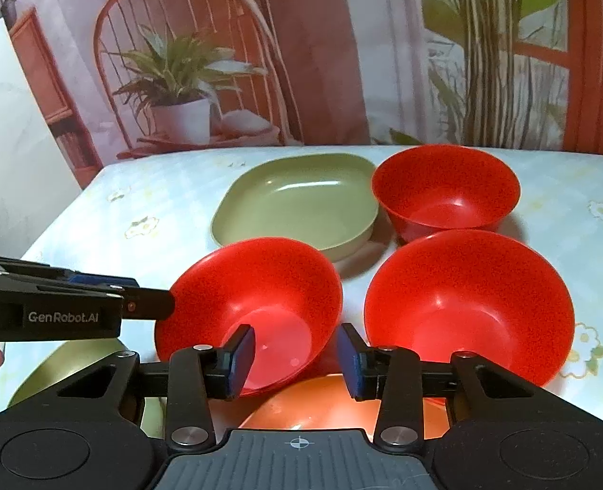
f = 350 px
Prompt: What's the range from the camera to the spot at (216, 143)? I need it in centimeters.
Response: 61.3 cm

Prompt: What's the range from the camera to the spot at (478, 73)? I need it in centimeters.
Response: 37.5 cm

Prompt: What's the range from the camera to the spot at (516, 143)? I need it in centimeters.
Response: 41.0 cm

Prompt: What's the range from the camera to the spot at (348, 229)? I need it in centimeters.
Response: 30.4 cm

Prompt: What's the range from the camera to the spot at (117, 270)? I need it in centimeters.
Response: 34.7 cm

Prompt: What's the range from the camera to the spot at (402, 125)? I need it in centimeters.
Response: 47.7 cm

